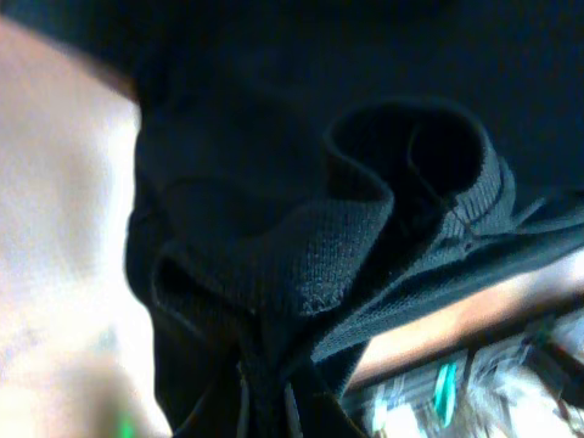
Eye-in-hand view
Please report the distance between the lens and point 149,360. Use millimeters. 342 millimeters or so.
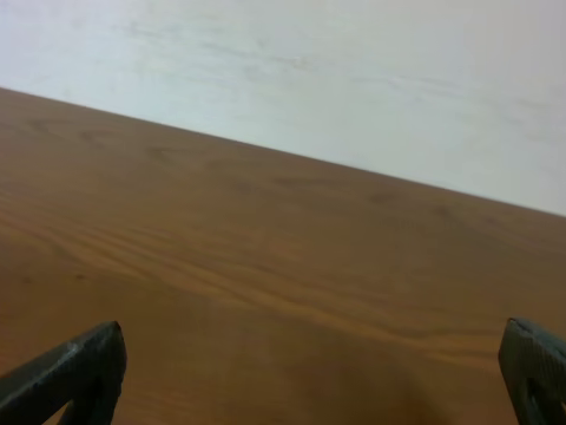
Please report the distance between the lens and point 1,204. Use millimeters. 410 millimeters or so.
